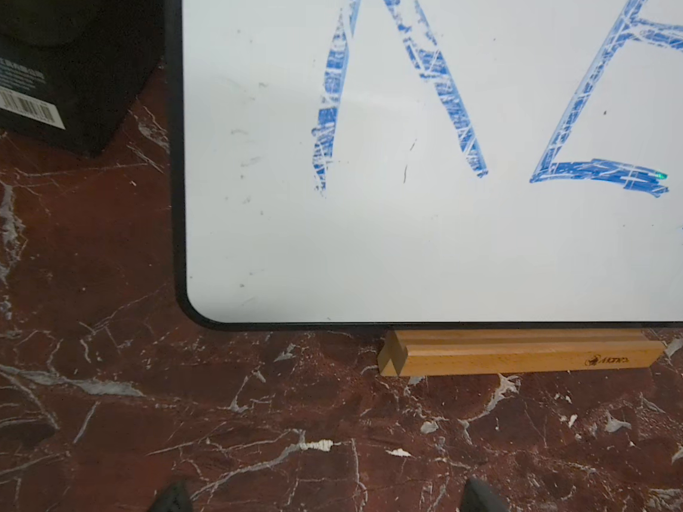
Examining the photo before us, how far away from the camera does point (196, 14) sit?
0.13m

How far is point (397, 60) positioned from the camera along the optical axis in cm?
15.4

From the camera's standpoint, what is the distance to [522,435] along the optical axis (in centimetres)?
28.6

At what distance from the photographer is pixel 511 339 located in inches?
9.92

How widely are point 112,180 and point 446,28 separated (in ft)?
0.80

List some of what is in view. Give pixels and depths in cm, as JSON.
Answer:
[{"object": "whiteboard", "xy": [496, 259], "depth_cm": 22.6}]

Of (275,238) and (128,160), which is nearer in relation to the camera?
(275,238)

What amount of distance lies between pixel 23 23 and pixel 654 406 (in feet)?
1.57

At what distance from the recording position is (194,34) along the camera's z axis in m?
0.13

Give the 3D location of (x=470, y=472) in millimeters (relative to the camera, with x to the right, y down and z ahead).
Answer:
(83, 133, 263)

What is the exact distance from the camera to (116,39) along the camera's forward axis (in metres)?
0.26

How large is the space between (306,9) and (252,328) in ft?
0.46

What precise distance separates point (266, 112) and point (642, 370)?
369 mm

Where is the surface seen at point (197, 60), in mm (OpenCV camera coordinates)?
(-50, -63, 138)

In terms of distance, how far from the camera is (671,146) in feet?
0.69

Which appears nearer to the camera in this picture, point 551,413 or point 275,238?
point 275,238

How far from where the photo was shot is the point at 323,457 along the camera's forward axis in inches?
9.44

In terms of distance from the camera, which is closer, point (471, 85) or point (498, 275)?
point (471, 85)
